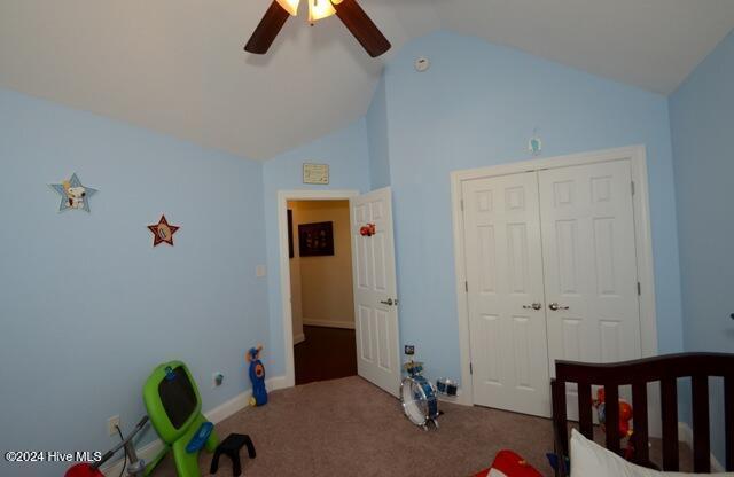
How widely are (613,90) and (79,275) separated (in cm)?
372

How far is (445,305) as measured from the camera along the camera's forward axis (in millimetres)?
2693

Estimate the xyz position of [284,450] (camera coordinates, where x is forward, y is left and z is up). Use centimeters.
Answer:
(215, 58, -149)

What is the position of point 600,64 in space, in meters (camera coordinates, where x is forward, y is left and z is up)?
(2.11, -1.61, 1.20)

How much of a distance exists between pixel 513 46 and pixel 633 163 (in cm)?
126

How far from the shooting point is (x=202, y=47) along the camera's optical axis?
1.92 m

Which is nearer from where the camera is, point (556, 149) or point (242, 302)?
point (556, 149)

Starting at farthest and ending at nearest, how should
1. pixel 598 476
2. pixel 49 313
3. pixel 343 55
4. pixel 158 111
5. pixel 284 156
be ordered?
1. pixel 284 156
2. pixel 343 55
3. pixel 158 111
4. pixel 49 313
5. pixel 598 476

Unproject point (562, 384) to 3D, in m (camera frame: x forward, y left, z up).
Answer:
(1.23, -0.79, -0.59)

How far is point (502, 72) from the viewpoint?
8.20ft

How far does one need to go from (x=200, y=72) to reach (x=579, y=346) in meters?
3.34

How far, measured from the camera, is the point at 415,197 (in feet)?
9.20

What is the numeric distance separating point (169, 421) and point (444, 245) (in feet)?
7.44

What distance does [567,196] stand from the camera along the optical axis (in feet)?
7.54

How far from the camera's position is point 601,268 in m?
2.23

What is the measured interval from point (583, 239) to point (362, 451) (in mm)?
2197

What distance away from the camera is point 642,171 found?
2.11 metres

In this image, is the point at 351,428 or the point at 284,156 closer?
the point at 351,428

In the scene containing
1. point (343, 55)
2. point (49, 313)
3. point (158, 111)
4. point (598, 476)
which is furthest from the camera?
point (343, 55)

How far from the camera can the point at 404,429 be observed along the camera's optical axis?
233 centimetres

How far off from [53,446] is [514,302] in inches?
121

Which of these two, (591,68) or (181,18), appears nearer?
(181,18)

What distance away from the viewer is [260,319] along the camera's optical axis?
120 inches
